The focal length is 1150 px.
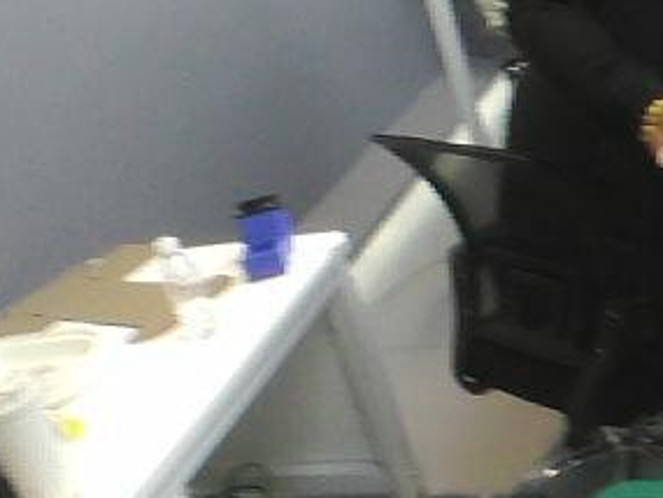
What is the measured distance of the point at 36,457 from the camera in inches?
64.27

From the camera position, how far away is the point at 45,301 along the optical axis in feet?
8.114

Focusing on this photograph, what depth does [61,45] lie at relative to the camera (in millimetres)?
2849

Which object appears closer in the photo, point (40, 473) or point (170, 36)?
point (40, 473)

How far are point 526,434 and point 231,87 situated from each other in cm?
145.4

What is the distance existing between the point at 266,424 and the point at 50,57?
0.997 metres

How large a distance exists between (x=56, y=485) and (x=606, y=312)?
0.845 meters

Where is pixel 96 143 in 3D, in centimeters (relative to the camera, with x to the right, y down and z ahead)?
(-56.9, -25.9, 294.5)

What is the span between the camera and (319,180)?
12.952ft

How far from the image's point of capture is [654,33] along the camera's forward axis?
1.493m

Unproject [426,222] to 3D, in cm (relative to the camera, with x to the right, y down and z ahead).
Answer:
(33.2, -9.4, 400.6)

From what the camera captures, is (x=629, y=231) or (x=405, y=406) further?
(x=405, y=406)

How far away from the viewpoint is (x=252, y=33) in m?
3.614

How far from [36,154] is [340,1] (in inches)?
66.09

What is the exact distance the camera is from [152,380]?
6.417 ft

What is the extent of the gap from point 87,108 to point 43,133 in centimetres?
18.2

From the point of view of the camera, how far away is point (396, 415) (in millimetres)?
2471

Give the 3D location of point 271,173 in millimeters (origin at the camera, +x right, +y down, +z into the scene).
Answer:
(-186, -238, 3681)

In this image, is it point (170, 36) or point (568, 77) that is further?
point (170, 36)

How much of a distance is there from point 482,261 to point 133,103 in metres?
1.474

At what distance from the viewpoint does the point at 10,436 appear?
1.614 metres
